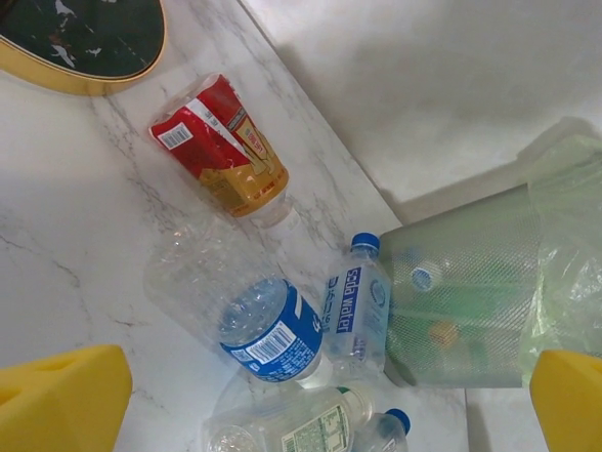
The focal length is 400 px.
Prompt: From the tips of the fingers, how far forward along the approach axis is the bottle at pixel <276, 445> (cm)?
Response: 7.6

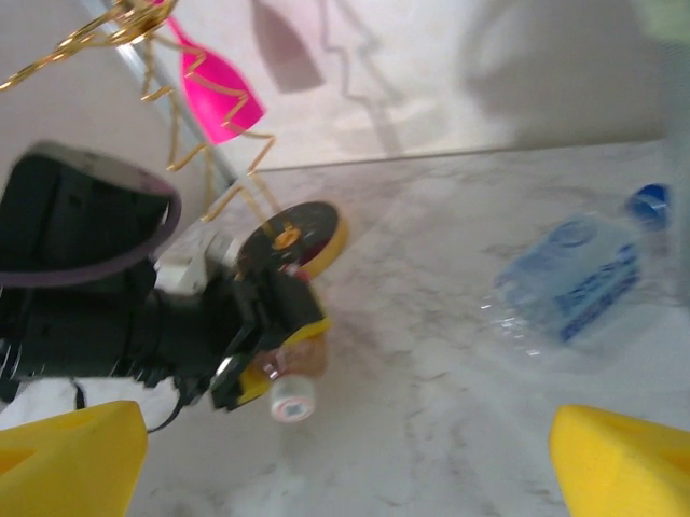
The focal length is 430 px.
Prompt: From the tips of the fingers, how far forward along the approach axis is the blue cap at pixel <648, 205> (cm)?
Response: 23.2

